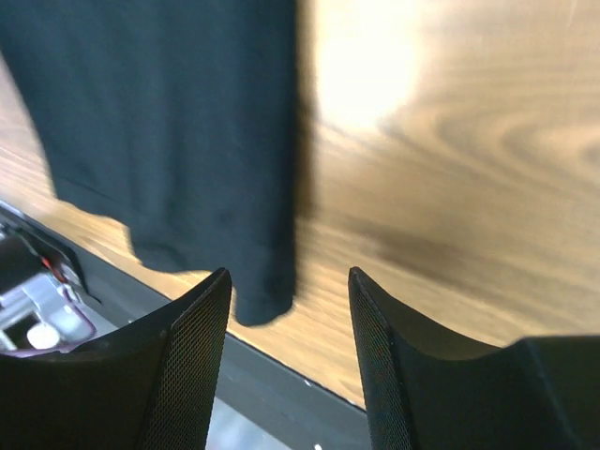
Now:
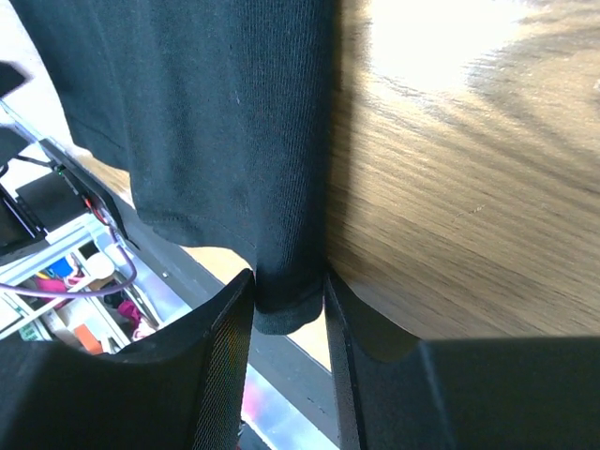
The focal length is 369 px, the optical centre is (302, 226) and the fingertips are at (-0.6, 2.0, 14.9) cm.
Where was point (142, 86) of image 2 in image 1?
[143, 141]
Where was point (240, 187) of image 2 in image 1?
[225, 212]
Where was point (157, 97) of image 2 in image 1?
[158, 148]
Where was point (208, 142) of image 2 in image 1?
[198, 181]
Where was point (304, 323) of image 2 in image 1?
[277, 315]
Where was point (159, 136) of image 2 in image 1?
[156, 178]
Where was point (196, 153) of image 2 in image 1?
[187, 190]
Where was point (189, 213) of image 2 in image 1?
[176, 242]
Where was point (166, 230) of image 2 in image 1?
[153, 260]
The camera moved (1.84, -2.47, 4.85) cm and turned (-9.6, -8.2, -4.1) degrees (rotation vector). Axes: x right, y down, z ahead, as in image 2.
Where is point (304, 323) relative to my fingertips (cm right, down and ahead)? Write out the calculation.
Same point in image 1: (277, 315)
Lens distortion: small
With the camera's turn undone = (277, 315) rotated by (9.6, 8.2, 4.1) degrees = (326, 251)
Parallax in y = 251 - 323 = -72 px
Pixels from centre = 251 - 226 = 25 px
Depth = (focal length * move down - pixels from centre * move ahead) / parallax = (369 * (-2.47) - 25 * 4.85) / (-72) = (-911.43 - 121.25) / (-72) = -1032.68 / (-72) = 14.3 cm
Right of the camera = (x - centre x) * depth / focal length = (304 - 302) * 14.3 / 369 = 0.1 cm
Down from the camera = (y - centre y) * depth / focal length = (323 - 226) * 14.3 / 369 = 3.8 cm
Offset = (right, down, depth) - fingertips = (0.1, 3.8, 14.3) - (-0.6, 2.0, 14.9) = (0.7, 1.8, -0.6) cm
Is that point where the fingertips would close? yes
